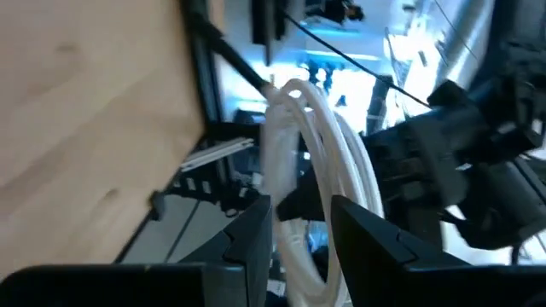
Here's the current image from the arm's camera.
Of the spot at pixel (150, 124) and the spot at pixel (182, 143), the more remote from the camera is the spot at pixel (182, 143).
Of the spot at pixel (60, 35) and the spot at pixel (364, 218), the more remote from the camera is the spot at pixel (60, 35).
Straight-line distance, the spot at pixel (364, 218) to the spot at pixel (501, 78): 24.0 cm.
In this image, the depth of the spot at pixel (510, 50) is roughly 24.0 cm.
The camera sees the spot at pixel (501, 78) at a depth of 23.3 cm.
The spot at pixel (477, 162) sits 23.0 cm from the camera.
